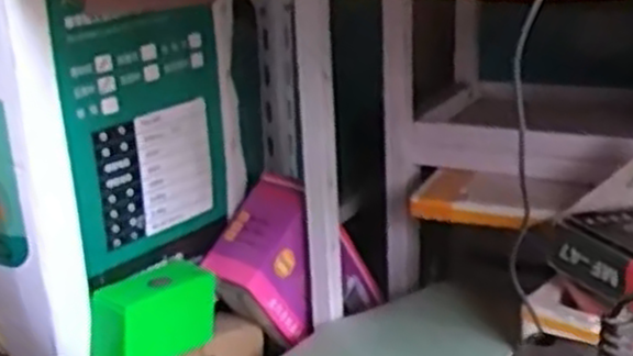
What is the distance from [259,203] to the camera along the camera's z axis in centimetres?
114.3

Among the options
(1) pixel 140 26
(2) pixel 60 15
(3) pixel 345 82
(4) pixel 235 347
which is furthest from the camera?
(3) pixel 345 82

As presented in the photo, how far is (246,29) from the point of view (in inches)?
45.39

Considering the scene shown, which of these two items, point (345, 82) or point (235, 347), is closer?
point (235, 347)

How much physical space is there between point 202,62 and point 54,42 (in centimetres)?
21.5

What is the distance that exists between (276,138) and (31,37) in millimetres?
448

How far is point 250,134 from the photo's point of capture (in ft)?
3.83

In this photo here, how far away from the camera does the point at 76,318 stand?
38.11 inches

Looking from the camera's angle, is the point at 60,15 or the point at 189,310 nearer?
the point at 60,15

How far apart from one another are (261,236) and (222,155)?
0.12 metres

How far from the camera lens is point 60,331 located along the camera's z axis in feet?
3.19

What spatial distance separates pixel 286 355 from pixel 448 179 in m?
0.34

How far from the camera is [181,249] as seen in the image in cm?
109.9

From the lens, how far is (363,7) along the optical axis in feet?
4.04

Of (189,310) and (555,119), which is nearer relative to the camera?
(189,310)

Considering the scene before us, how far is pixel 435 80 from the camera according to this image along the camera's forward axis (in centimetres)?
139.5

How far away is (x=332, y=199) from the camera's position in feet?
3.56

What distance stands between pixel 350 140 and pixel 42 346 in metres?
0.59

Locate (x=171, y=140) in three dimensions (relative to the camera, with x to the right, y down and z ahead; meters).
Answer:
(-0.177, -0.046, 1.034)

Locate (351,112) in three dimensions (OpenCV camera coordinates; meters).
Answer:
(0.050, -0.098, 1.336)

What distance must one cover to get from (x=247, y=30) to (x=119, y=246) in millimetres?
349

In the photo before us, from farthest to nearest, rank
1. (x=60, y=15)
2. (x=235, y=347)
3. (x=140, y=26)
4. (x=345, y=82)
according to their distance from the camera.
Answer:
(x=345, y=82) > (x=235, y=347) > (x=140, y=26) > (x=60, y=15)

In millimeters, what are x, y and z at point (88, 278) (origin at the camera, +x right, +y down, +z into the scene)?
(-265, 116, 963)
